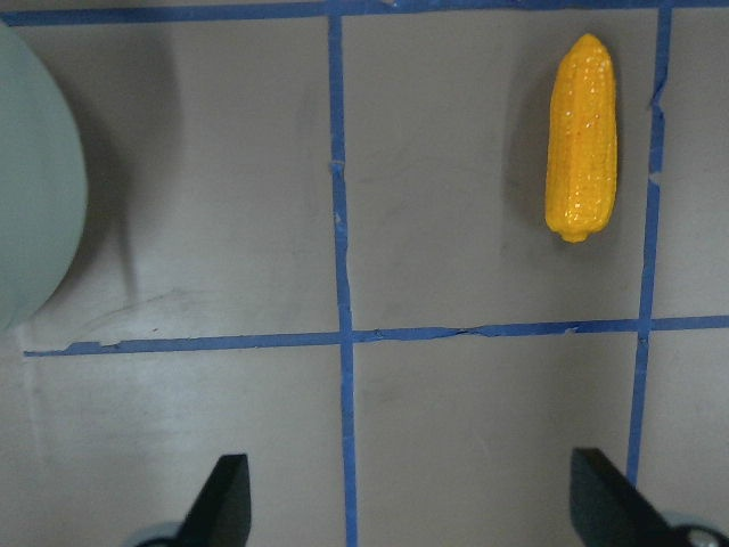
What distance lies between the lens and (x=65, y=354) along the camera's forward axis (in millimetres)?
358

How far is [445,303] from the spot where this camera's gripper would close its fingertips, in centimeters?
20.6

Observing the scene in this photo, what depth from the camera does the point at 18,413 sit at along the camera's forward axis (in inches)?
14.15

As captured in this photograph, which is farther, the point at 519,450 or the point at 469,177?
the point at 519,450

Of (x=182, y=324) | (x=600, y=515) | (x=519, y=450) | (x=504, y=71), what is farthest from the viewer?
(x=519, y=450)

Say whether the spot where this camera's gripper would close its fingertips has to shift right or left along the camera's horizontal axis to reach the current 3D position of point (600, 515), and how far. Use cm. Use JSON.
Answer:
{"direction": "right", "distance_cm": 4.4}

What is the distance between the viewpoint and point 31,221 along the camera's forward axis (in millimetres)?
325

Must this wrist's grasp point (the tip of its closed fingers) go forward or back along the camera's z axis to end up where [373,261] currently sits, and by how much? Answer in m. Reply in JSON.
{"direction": "forward", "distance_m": 0.191}

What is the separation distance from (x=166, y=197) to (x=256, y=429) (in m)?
0.170

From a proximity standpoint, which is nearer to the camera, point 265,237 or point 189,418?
point 265,237

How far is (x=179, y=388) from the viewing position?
1.189 ft

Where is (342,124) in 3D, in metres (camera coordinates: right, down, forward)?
(-0.019, -0.092, 0.335)

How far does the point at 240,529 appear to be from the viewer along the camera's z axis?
13.5 centimetres

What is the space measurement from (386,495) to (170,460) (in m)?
0.158

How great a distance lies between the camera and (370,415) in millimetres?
374

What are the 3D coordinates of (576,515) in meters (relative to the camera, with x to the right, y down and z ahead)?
(0.056, 0.067, 0.143)

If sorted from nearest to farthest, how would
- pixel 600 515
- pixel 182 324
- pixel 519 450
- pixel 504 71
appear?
pixel 600 515
pixel 504 71
pixel 182 324
pixel 519 450

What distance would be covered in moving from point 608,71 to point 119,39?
0.298 meters

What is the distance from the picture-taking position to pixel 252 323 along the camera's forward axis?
1.168 ft

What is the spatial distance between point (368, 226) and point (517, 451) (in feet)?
0.649

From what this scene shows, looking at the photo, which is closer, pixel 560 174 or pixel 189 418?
pixel 560 174

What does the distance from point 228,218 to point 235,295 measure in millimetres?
52

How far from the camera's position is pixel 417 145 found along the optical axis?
336 mm

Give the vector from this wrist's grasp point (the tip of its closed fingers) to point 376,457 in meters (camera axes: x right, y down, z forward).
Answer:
(-0.007, 0.076, 0.221)

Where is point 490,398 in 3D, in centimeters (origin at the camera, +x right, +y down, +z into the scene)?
(8.4, 9.1, 37.3)

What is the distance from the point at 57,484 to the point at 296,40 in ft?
1.141

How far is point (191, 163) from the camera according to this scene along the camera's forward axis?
33.4cm
